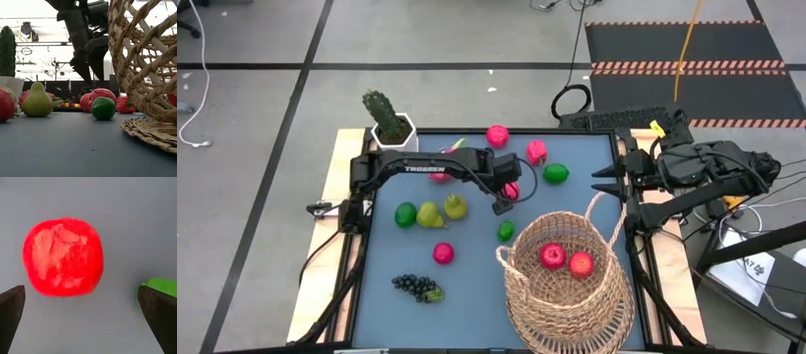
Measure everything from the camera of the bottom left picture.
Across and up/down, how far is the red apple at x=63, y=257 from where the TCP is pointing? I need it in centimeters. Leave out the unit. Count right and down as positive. -1.3, -2.0
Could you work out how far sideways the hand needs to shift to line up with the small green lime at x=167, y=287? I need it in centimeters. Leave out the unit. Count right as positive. 9.2
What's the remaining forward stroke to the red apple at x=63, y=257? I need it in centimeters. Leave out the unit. 2.3
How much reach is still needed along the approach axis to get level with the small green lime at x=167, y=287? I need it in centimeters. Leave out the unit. 4.9
